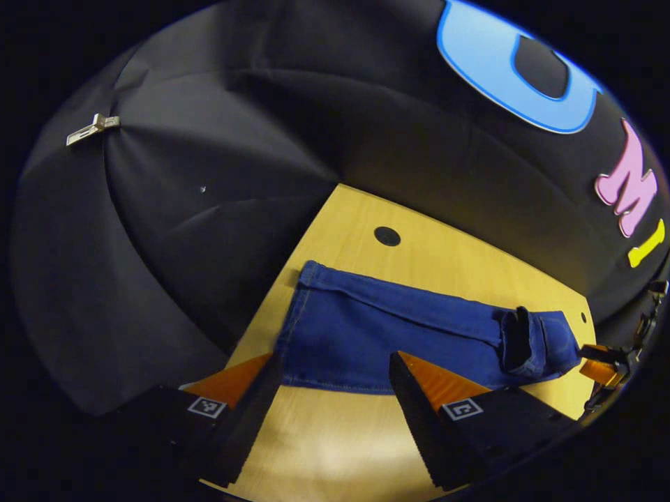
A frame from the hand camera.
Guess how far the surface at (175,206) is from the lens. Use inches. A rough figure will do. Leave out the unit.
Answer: 14
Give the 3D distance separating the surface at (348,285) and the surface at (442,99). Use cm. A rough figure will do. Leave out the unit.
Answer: 35
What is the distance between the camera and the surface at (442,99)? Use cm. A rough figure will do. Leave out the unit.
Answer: 22
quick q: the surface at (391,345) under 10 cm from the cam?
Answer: No.
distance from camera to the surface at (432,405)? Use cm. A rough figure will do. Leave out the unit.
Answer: 7
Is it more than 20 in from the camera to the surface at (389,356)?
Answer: No.
